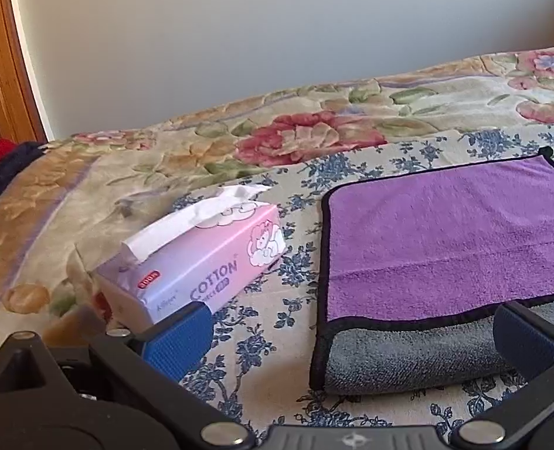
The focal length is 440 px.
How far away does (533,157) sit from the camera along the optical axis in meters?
0.476

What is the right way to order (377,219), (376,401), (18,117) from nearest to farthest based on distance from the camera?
(376,401) → (377,219) → (18,117)

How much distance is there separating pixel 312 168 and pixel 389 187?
5.45 inches

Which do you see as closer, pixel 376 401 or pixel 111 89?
pixel 376 401

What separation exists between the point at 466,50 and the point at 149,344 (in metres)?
1.860

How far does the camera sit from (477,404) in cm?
22.5

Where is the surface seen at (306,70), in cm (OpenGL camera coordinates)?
(10.6, 62.7, -170.0)

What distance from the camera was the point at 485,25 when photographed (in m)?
1.535

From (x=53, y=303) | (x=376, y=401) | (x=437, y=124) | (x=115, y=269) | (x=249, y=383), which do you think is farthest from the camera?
(x=437, y=124)

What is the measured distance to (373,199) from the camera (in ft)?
1.556

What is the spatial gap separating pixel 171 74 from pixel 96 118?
424 mm

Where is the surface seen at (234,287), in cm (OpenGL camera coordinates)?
(-3.7, -5.4, -37.4)

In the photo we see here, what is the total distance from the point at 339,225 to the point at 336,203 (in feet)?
0.169

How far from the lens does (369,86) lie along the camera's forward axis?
930 millimetres

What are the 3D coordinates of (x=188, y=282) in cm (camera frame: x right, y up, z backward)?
(-7.0, -4.5, -33.5)

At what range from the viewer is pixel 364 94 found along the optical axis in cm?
90.8

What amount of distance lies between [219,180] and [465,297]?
43.6 cm

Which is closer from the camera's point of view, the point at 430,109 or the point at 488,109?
the point at 488,109

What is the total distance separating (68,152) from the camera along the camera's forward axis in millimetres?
885

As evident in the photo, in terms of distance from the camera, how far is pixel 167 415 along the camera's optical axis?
70mm

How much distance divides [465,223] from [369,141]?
1.134 feet

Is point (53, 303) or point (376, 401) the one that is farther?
point (53, 303)

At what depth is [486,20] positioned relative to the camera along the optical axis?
152.2cm
